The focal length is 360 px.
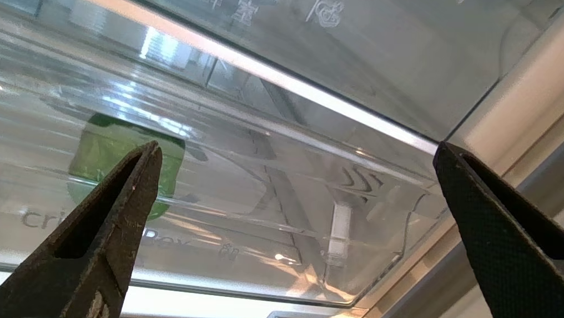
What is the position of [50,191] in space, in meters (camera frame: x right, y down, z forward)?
(-0.163, 0.023, 0.247)

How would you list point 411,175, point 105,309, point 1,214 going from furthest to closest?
point 411,175 > point 1,214 > point 105,309

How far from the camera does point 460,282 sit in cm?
25.8

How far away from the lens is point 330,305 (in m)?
0.361

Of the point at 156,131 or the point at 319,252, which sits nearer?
the point at 156,131

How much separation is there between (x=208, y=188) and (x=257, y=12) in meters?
0.144

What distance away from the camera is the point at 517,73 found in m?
0.263

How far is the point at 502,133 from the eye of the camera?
279mm

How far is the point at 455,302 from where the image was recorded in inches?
10.17

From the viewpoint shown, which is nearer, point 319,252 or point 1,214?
point 1,214

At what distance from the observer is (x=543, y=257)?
77 millimetres

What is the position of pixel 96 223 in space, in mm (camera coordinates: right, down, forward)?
(-45, 16, 86)

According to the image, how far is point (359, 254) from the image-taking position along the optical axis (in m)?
0.358

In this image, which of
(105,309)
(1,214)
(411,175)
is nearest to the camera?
(105,309)

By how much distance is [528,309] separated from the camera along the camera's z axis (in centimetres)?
8.1

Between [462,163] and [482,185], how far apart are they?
1.1cm

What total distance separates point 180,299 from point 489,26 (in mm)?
310

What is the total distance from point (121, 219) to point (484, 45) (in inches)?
10.70

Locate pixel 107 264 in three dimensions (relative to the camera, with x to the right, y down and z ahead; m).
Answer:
(-0.039, 0.024, 0.079)

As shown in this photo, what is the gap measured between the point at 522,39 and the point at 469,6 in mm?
51

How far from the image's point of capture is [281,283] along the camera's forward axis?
0.343 meters

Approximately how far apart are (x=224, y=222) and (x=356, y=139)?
13.3 cm
